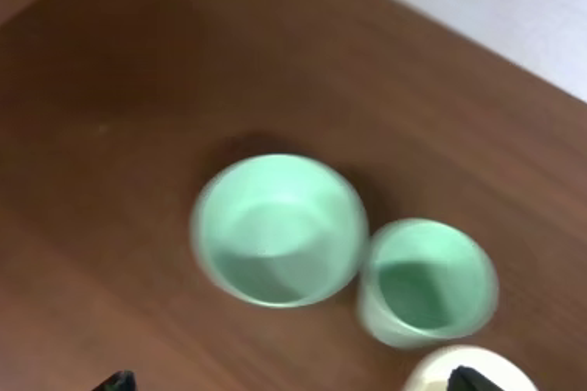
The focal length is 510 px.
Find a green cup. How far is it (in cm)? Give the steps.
Pixel: (278, 222)
Edges: (193, 230), (365, 230)
Size in pixels = 365 - 193 = 172 px
True size ≈ 13.0 cm
Depth = focal length × true size / size in pixels = 510 × 13.0 / 172 = 38.5 cm
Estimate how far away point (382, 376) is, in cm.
36.9
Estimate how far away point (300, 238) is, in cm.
41.3
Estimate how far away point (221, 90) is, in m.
0.478
